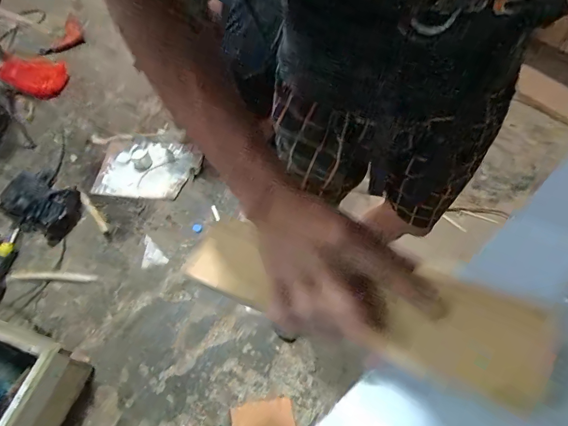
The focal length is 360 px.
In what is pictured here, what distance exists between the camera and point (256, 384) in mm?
1047

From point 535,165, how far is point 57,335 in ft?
6.39

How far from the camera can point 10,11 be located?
6.275ft

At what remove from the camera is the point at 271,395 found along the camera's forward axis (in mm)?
1025

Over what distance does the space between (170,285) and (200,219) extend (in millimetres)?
284

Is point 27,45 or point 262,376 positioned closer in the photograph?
point 262,376

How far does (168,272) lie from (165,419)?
0.46 metres

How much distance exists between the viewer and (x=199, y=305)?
3.849 feet

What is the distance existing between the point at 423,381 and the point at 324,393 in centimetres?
88.1

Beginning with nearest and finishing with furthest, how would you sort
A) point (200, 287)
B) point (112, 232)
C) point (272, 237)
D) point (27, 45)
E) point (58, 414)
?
point (272, 237) < point (58, 414) < point (200, 287) < point (112, 232) < point (27, 45)

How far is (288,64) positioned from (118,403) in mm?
1035

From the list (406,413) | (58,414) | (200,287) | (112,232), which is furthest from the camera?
(112,232)

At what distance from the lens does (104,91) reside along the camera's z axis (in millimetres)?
1761

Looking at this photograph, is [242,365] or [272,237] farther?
[242,365]

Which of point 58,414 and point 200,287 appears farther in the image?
point 200,287

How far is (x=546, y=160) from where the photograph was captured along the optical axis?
1.57 m

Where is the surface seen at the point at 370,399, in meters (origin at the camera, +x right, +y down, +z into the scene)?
(0.063, 0.137, 0.260)

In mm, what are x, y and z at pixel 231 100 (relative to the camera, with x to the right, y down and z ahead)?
(-74, -158, 521)

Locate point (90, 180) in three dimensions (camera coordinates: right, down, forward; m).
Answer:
(-0.780, -0.129, 1.448)

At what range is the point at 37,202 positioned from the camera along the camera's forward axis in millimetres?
1343

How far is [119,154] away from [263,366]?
1075mm

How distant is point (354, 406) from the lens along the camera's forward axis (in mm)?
261

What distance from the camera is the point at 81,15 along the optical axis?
2248 mm
